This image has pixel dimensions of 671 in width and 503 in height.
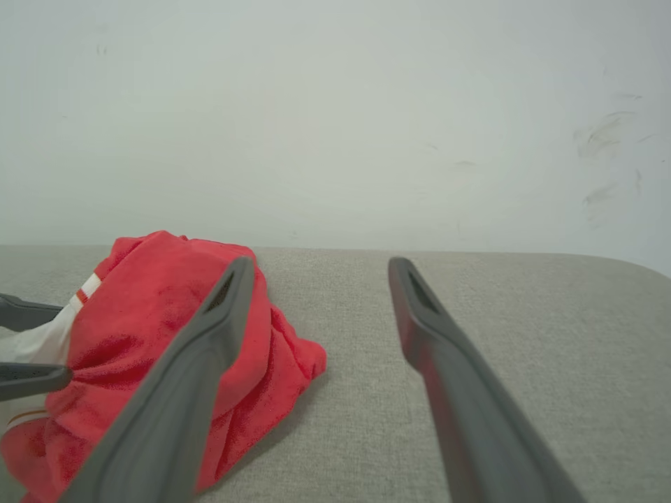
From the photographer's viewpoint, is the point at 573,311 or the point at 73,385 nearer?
the point at 73,385

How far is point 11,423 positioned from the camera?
0.150 m

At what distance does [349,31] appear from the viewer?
455 millimetres

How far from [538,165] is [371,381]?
452 millimetres

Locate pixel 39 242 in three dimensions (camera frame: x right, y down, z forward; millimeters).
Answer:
(-608, -18, 652)

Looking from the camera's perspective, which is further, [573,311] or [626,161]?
[626,161]

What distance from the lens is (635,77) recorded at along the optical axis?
456 millimetres

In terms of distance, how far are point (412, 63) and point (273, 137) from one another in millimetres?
224

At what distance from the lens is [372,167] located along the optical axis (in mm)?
537

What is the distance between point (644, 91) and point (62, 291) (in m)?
0.763

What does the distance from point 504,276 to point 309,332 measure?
22.1 cm

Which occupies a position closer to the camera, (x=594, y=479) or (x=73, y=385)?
(x=73, y=385)

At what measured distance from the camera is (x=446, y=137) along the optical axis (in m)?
0.511

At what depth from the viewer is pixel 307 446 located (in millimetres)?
197

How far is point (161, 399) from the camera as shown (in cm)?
6.3

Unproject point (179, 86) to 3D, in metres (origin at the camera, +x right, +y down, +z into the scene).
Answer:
(-0.237, -0.251, 0.499)

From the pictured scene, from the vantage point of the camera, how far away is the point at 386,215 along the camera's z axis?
1.877 ft

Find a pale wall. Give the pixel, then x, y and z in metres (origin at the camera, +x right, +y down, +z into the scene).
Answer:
[319,105], at (-0.024, -0.216, 0.500)
